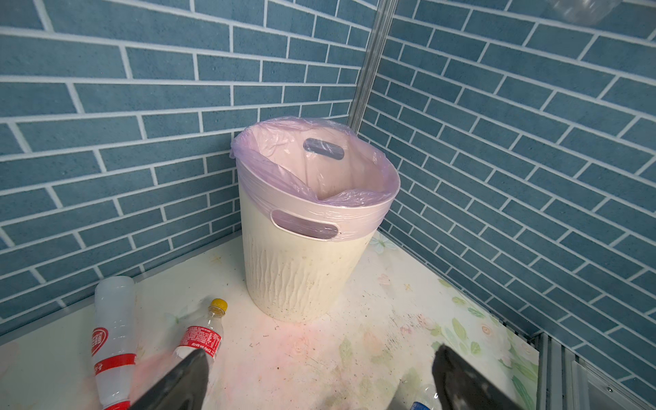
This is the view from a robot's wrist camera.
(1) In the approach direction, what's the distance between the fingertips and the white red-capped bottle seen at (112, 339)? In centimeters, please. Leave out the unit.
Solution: 17.3
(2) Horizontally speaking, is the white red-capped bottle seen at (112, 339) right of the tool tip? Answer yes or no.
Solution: No.
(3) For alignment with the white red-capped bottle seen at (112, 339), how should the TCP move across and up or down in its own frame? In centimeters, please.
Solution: left: 31.6, down: 22.1
